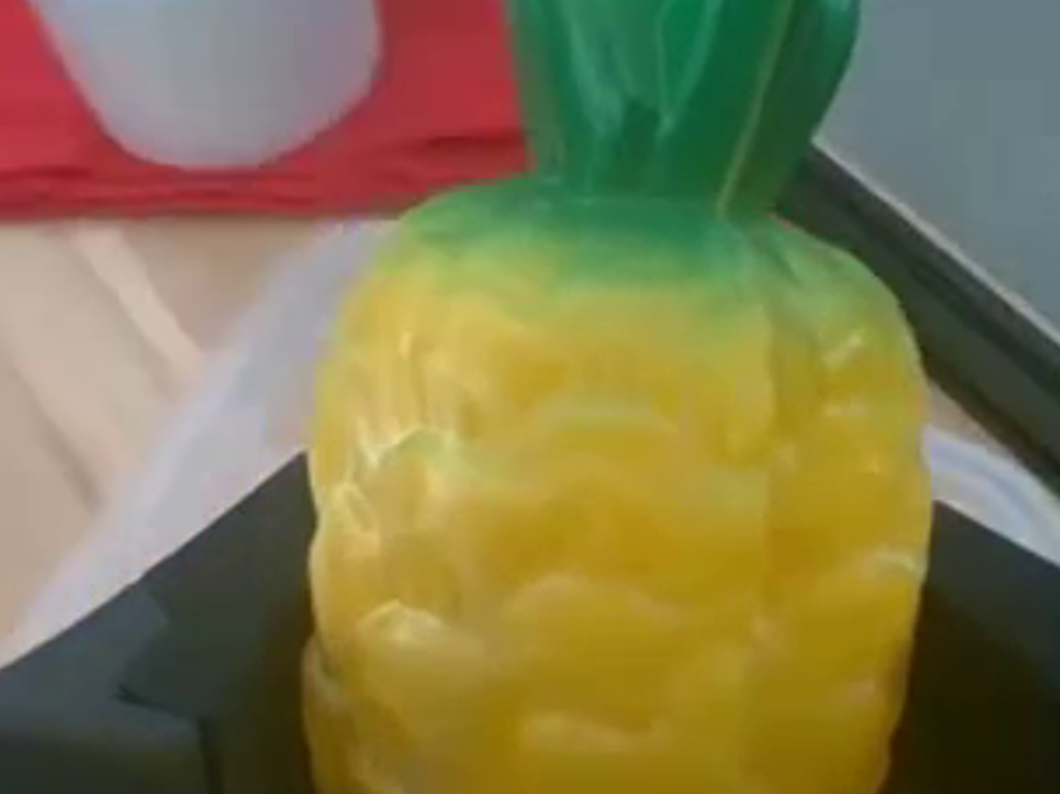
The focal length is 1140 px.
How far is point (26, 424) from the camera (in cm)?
31.2
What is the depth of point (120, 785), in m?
0.048
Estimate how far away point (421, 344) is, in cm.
7.4
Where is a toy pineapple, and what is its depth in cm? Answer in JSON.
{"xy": [613, 578], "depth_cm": 6.6}
